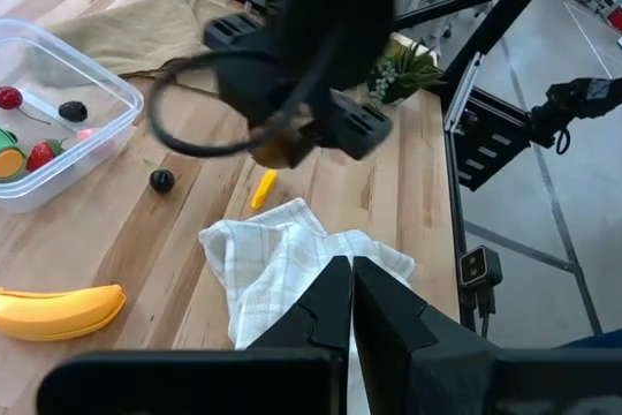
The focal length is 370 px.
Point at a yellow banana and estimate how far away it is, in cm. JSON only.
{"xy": [54, 311], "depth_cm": 28.4}
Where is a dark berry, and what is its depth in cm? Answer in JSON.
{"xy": [159, 180], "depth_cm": 39.5}
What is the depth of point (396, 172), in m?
0.581
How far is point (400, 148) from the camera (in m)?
0.618
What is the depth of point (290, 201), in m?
0.471
